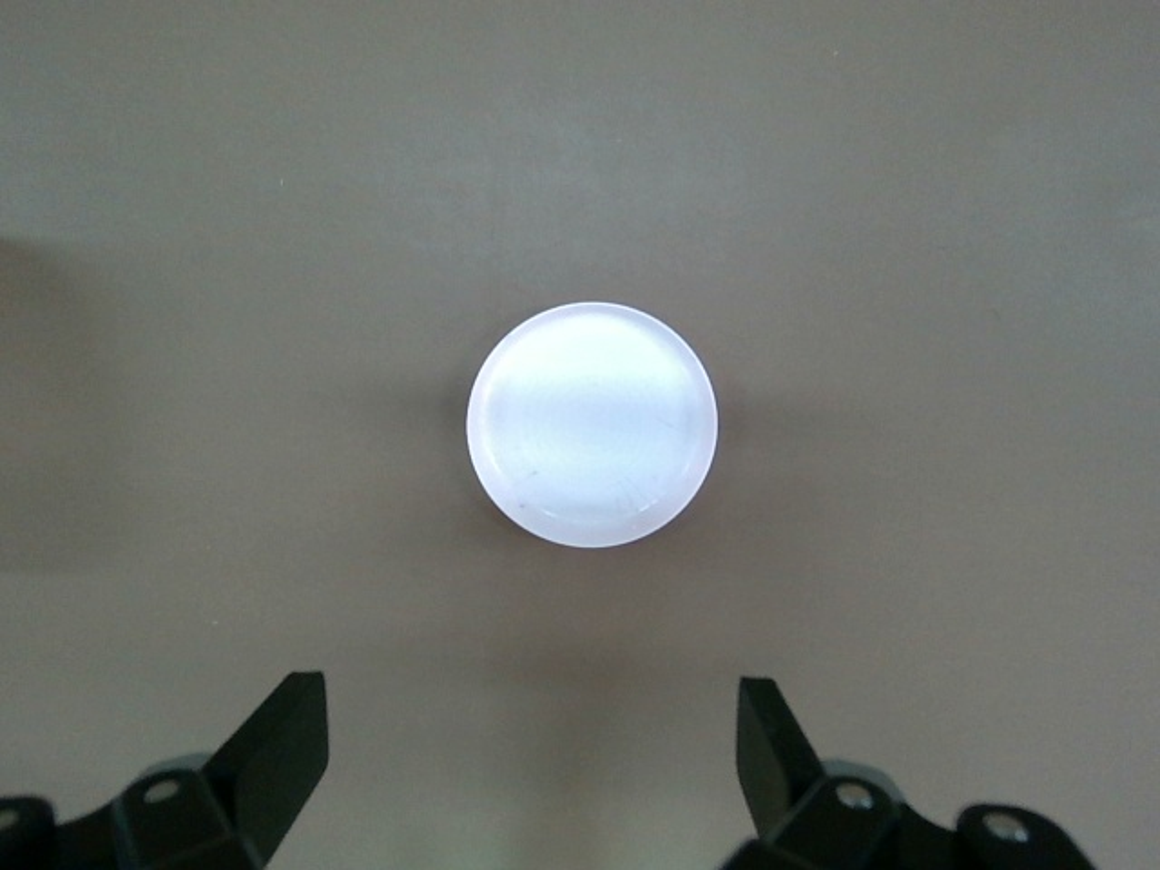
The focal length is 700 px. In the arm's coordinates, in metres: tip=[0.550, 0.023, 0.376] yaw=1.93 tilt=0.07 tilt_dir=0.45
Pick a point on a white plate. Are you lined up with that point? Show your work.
White plate: pixel (589, 408)
Where the gripper would land: (561, 425)
Gap right in the image: about 0.021 m
Gap up in the image: about 0.013 m
Image right, in the arm's axes = (cos(yaw), sin(yaw)) = (cos(1.93), sin(1.93)) = (-0.352, 0.936)
Image up, in the arm's axes = (-sin(yaw), cos(yaw)) = (-0.936, -0.352)
Move = gap right * image right + gap up * image up = 0.021 * (-0.352, 0.936) + 0.013 * (-0.936, -0.352) = (-0.020, 0.015) m
Target = tip + move = (0.550, 0.023) + (-0.020, 0.015) = (0.530, 0.038) m
Distance to move = sqrt((-0.020)^2 + 0.015^2) = 0.025 m
Lined up (within 0.02 m)? 0.025 >= 0.02, so no
